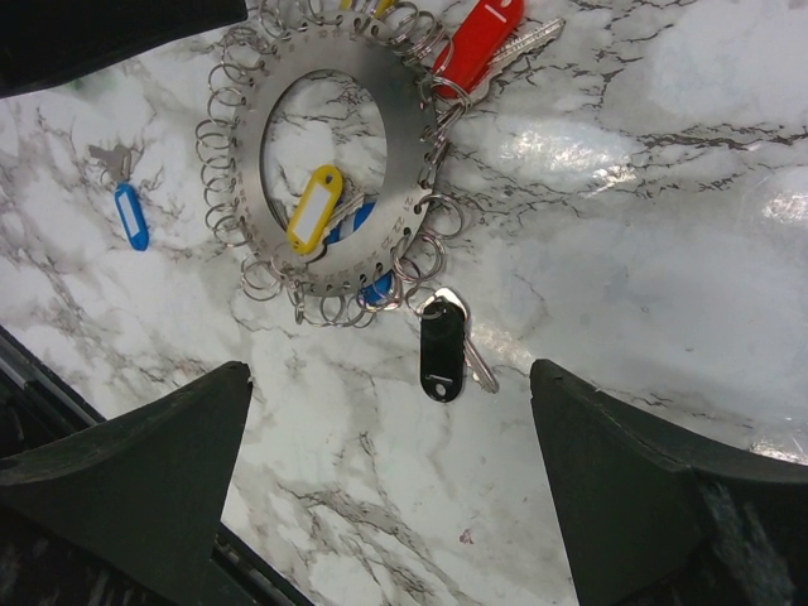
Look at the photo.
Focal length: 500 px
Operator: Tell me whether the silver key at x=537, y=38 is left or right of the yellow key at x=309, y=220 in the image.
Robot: right
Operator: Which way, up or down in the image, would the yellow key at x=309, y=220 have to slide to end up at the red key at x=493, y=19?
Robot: up
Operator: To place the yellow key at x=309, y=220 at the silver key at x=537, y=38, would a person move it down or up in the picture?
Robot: up
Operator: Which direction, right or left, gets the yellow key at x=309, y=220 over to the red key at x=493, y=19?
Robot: right
